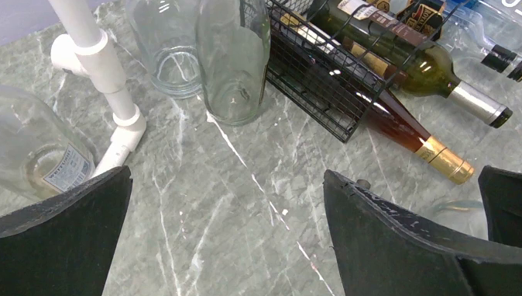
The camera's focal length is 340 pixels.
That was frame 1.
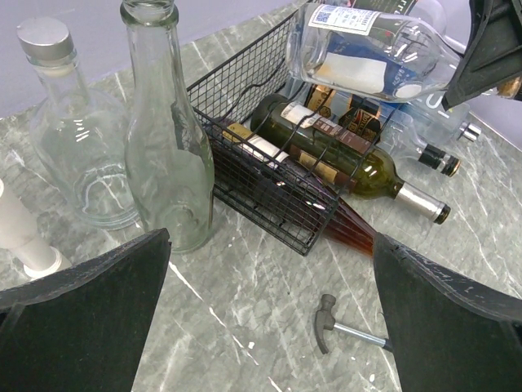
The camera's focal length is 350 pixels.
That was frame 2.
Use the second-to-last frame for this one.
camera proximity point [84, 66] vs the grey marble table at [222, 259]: Point [84, 66].
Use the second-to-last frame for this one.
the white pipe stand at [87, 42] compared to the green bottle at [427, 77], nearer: The white pipe stand.
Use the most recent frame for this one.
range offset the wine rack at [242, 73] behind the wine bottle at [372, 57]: 22.9 cm.
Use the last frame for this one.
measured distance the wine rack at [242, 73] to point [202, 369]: 46.0 cm.
